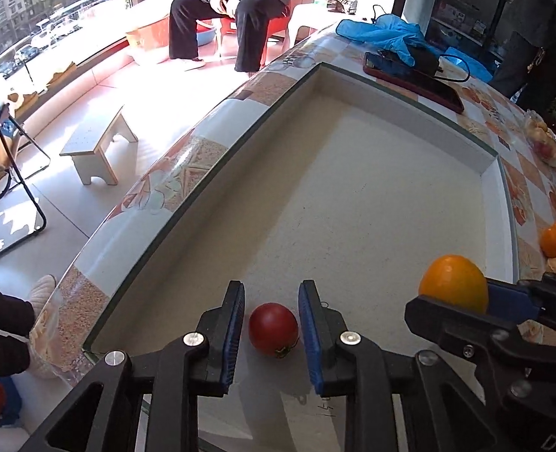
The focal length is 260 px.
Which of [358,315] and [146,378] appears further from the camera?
[358,315]

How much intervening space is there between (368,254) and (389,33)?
38.8 cm

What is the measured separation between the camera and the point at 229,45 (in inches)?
51.22

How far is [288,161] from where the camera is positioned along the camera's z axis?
0.190m

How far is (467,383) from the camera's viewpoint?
11.3 cm

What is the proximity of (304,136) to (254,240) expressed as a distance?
0.339ft

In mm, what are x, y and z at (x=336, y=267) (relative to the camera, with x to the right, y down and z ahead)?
(34, 24, 150)

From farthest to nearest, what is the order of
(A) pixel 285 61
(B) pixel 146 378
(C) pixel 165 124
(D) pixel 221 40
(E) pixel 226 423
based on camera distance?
(D) pixel 221 40 → (C) pixel 165 124 → (A) pixel 285 61 → (E) pixel 226 423 → (B) pixel 146 378

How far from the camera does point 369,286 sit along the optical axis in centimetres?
14.6

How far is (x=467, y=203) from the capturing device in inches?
7.59

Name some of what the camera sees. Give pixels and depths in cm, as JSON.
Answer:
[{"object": "small red tomato", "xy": [274, 329], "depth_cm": 10.8}, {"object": "orange citrus fruit", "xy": [454, 284], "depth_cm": 9.7}, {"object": "stool", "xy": [98, 149], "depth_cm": 69.4}]

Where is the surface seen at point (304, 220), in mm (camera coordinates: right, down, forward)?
(17, -4, 164)

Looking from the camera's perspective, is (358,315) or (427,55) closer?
(358,315)

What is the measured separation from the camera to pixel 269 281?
0.142 m

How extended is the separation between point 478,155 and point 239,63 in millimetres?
1159

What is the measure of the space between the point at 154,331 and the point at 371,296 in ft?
0.400

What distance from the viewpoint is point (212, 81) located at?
1173 millimetres

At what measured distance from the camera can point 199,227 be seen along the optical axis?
0.148 m
